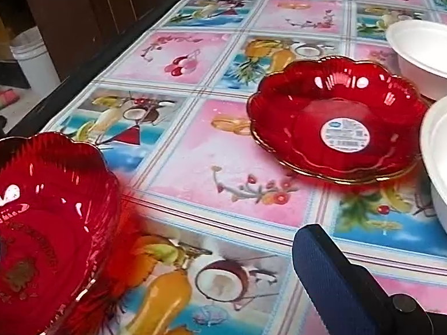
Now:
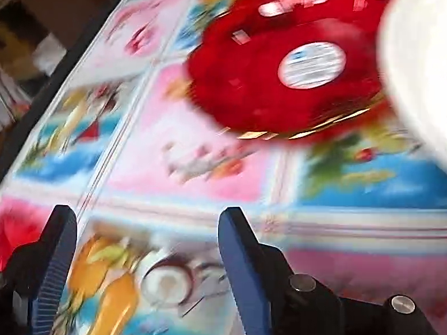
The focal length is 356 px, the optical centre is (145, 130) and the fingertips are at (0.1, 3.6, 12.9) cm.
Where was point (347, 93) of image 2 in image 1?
[372, 163]
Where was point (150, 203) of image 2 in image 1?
[200, 211]
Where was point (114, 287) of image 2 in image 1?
[163, 281]
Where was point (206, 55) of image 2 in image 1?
[262, 102]
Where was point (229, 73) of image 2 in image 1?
[280, 122]
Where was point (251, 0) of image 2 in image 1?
[304, 68]
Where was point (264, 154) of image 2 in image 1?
[306, 193]
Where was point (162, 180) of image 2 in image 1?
[211, 194]
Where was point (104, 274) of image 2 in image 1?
[152, 268]
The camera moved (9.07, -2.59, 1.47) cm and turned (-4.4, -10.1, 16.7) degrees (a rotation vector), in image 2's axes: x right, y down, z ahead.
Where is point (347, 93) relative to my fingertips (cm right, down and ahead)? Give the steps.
Match in image 1: (372, 163)
Lens distortion: too large to triangulate
Depth ≈ 18.3 cm
Right of the camera ≈ 11.8 cm
Down from the camera ≈ -2.2 cm
Offset = (right, down, depth) − fingertips = (11.8, -2.2, 18.3) − (0.1, 3.6, 12.9) = (11.7, -5.8, 5.4) cm
Would closing now pinch that exact spot? no
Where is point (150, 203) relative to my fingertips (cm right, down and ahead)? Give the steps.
Match in image 1: (200, 211)
Lens distortion: small
Without the rotation = (200, 211) rotated by (4.4, 10.1, -16.7) degrees = (283, 157)
Parallax in x = 283 − 150 = 133 px
Pixels from centre = 283 − 145 = 138 px
Depth = (focal length × move right − pixels from centre × move ahead) ÷ parallax = (356 × 9.07 − 138 × 1.47) ÷ 133 = (3228.92 − 202.86) ÷ 133 = 3026.06 ÷ 133 = 22.8 cm
Right of the camera = (x − centre x) × depth ÷ focal length = (150 − 145) × 22.8 ÷ 356 = 0.3 cm
Down from the camera = (y − centre y) × depth ÷ focal length = (203 − 130) × 22.8 ÷ 356 = 4.7 cm
Offset = (right, down, depth) − fingertips = (0.3, 4.7, 22.8) − (0.1, 3.6, 12.9) = (0.2, 1.1, 9.9) cm
Would closing now pinch that exact spot? no
